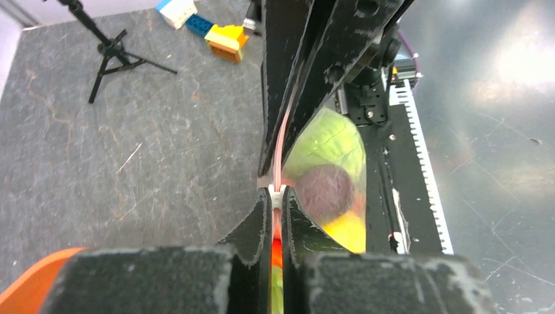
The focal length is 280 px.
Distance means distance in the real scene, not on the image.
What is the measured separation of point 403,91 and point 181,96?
1.379 ft

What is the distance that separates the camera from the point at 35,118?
22.74 inches

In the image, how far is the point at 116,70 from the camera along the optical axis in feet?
1.893

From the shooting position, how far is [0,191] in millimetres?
527

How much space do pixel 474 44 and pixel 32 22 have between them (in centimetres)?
98.9

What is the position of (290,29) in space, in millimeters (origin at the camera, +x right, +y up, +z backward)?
(4, 53, -116)

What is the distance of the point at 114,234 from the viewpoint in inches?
18.73

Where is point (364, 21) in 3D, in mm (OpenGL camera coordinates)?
(31, 51, -105)

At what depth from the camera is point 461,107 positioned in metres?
0.486

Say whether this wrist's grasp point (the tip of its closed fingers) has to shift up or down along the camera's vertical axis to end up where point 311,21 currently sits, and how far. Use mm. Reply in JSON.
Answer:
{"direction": "up", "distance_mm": 73}

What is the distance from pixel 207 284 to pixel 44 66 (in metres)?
0.818

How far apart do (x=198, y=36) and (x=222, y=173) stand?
0.319 meters

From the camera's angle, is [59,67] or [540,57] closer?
[540,57]

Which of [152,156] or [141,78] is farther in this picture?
[141,78]

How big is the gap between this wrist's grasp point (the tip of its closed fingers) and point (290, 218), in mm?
51

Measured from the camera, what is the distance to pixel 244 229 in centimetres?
9.0

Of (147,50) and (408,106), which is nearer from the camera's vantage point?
(408,106)

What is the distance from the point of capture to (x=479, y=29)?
0.536m

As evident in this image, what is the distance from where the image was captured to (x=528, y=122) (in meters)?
0.464

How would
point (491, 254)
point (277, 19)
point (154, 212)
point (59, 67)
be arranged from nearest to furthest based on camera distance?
1. point (277, 19)
2. point (491, 254)
3. point (154, 212)
4. point (59, 67)

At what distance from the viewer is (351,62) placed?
121mm

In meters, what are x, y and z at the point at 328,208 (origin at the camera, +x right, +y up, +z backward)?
(0.044, -0.047, -0.264)

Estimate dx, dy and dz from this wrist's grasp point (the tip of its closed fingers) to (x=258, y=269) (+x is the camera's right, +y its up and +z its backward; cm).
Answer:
(-0.2, 0.2, 10.6)

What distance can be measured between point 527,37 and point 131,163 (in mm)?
766

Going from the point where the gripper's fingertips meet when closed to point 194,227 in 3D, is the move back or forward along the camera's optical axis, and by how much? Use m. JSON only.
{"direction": "forward", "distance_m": 0.316}

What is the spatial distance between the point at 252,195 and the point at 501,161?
1.328ft

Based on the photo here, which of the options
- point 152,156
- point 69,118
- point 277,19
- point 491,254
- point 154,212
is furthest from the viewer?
point 69,118
